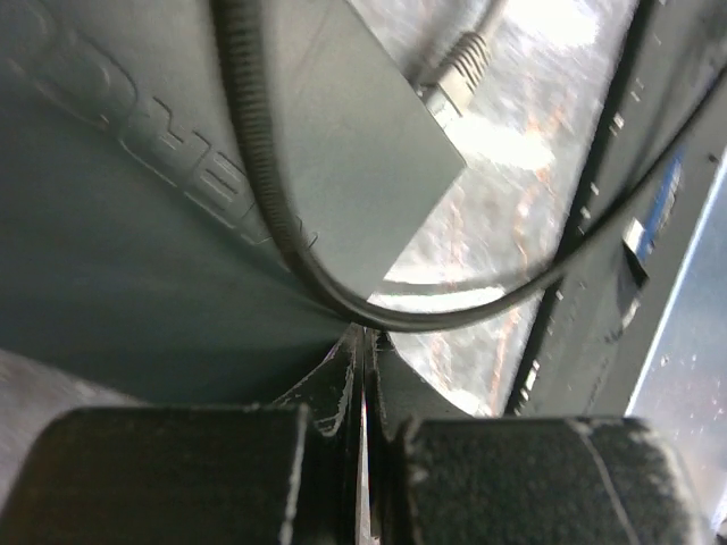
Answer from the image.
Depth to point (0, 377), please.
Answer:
105 mm
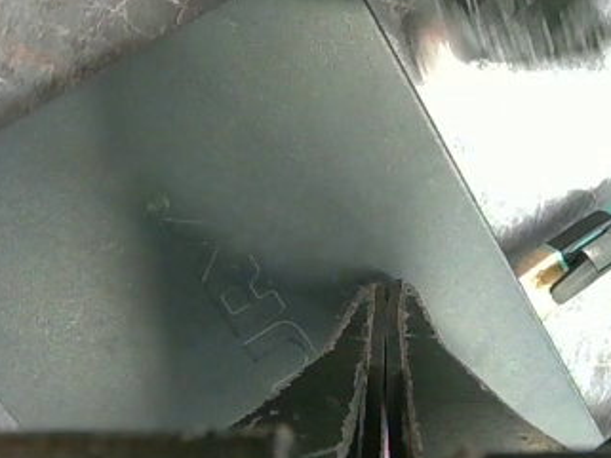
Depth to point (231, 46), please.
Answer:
140 mm
